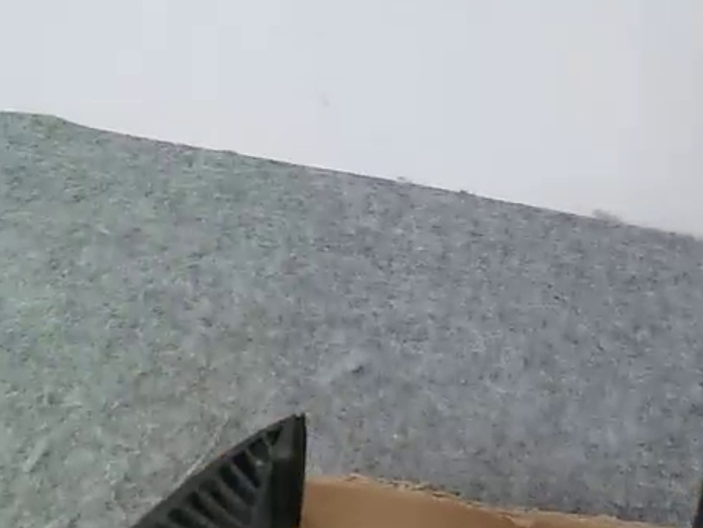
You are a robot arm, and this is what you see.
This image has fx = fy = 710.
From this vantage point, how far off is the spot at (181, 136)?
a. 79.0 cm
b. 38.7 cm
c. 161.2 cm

b

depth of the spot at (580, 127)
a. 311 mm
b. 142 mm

a

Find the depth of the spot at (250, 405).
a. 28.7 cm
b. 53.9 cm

a

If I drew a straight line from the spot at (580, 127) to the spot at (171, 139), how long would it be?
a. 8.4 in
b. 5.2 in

a

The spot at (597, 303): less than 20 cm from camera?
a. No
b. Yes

a

